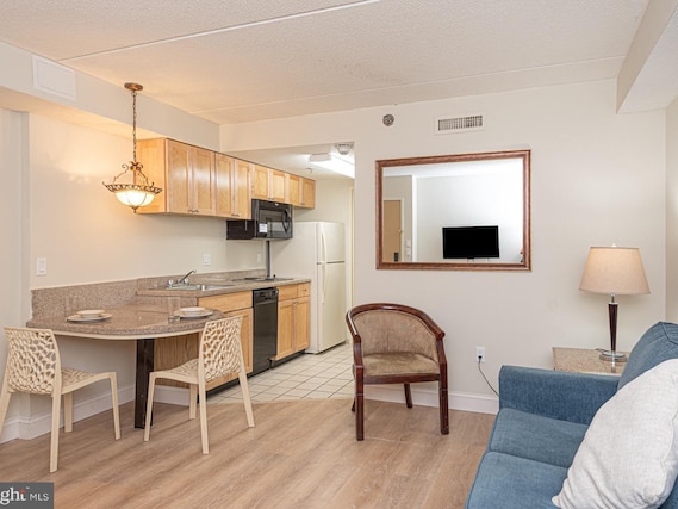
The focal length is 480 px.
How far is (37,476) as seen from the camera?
263 centimetres

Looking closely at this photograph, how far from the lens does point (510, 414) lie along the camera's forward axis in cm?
217

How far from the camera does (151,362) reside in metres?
3.31

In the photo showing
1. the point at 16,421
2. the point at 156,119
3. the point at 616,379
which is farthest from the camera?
the point at 156,119

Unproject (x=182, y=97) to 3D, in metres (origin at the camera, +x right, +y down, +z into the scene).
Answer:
(-1.18, -1.19, 3.66)

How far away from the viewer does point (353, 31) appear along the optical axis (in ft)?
8.40

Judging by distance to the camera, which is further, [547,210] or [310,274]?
[310,274]

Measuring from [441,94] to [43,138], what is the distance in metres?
2.80

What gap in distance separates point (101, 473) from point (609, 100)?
153 inches

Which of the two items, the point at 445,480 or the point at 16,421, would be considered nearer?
the point at 445,480

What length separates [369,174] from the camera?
12.8 ft

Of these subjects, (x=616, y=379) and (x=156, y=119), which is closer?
(x=616, y=379)

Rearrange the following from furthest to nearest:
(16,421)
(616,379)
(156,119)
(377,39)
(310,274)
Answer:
(310,274) > (156,119) > (16,421) > (377,39) > (616,379)

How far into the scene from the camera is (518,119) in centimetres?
343

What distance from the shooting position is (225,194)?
4.53m

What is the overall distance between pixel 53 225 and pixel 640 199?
3983 mm

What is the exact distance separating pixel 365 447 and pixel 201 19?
2.60 metres

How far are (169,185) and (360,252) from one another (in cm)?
163

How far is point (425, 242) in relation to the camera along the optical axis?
371 cm

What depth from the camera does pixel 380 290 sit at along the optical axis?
3.88 m

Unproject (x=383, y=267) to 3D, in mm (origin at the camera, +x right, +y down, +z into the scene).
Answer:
(359, 107, 3858)

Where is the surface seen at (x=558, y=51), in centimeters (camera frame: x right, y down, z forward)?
(129, -119, 277)

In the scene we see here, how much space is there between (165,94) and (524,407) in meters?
3.22
